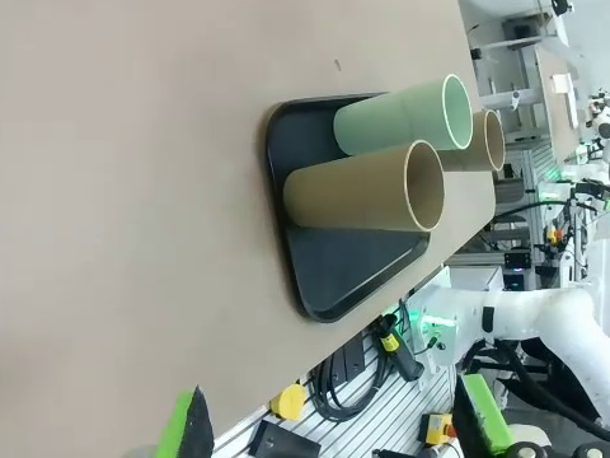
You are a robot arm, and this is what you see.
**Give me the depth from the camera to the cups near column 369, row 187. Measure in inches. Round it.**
About 16 in.

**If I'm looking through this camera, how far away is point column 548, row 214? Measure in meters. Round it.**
Around 2.30 m.

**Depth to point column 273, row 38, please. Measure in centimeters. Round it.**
The camera is 50 cm from point column 273, row 38.

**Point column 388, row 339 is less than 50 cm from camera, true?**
No.

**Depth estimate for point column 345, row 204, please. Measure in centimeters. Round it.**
Point column 345, row 204 sits about 44 cm away.

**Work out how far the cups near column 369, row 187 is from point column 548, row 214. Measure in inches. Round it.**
Best guess: 89 in.

